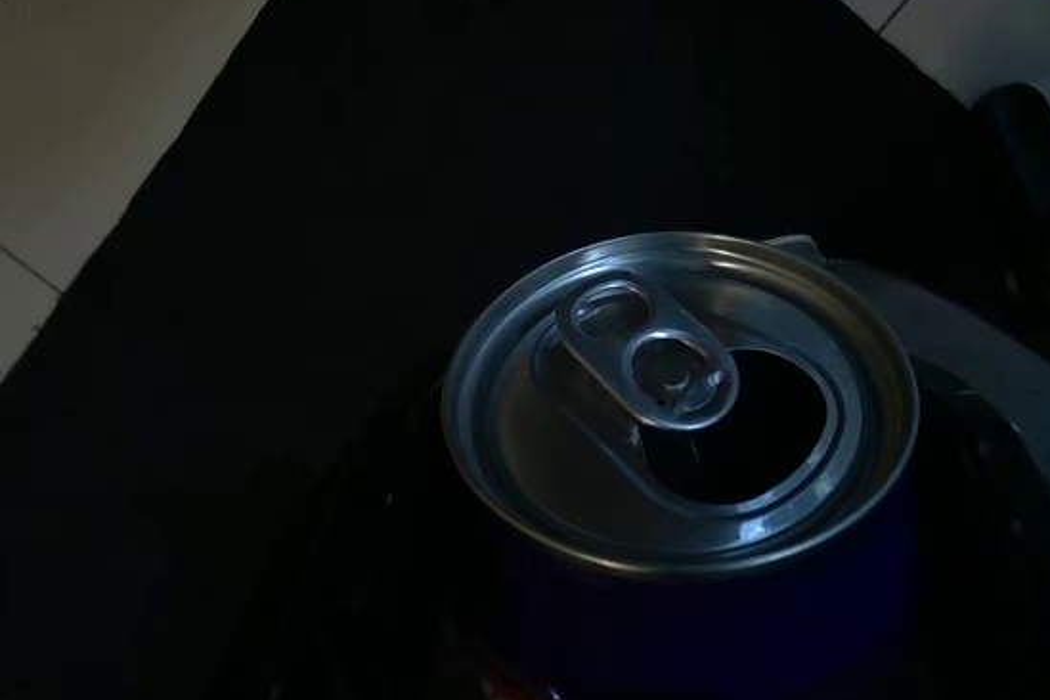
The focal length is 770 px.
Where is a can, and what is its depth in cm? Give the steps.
Location: (681, 412)
Endpoints: (466, 483), (910, 487)
Size in the image = sqrt((910 - 466)^2 + (487 - 483)^2) = 444 px
Actual size ≈ 4.3 cm
Distance = focal length * actual size / size in the image = 770 * 4.3 / 444 = 7.5 cm
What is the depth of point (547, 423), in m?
0.08
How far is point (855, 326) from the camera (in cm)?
8.6
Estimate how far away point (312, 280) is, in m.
0.59
